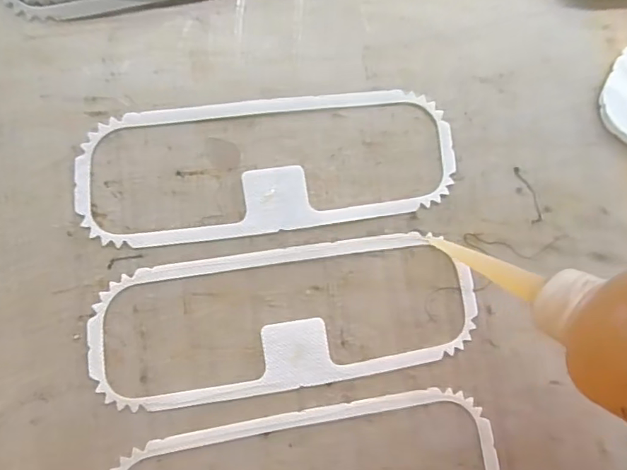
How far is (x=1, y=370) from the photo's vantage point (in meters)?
0.208

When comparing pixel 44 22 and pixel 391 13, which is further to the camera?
pixel 391 13

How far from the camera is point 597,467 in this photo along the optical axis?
26.9 cm

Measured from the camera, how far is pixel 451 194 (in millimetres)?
273

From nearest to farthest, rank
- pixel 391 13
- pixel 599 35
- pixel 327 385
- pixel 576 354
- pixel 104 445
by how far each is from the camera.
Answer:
pixel 576 354 → pixel 104 445 → pixel 327 385 → pixel 391 13 → pixel 599 35

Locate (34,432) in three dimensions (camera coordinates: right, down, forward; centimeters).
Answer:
(-12.6, 8.9, 20.8)

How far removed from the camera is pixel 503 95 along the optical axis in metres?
0.289

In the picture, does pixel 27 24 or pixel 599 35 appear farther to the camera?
pixel 599 35

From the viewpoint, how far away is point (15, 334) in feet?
0.694

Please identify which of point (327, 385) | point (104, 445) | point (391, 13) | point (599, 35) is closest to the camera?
point (104, 445)

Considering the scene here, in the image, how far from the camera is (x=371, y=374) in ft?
0.824

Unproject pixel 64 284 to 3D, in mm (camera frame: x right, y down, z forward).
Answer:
(-117, 23, 220)

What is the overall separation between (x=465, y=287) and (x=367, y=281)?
5.4cm

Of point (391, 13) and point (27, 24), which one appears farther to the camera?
point (391, 13)

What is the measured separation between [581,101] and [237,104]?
7.70 inches

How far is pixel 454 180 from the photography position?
0.901 ft

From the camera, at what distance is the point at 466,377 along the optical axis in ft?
0.862

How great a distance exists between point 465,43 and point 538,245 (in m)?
0.119

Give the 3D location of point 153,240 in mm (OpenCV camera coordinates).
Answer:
(-78, 3, 234)

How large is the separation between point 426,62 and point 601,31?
112 millimetres

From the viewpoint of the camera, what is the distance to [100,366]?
0.219 metres

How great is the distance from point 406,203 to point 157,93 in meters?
0.140

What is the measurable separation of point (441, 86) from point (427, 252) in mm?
92
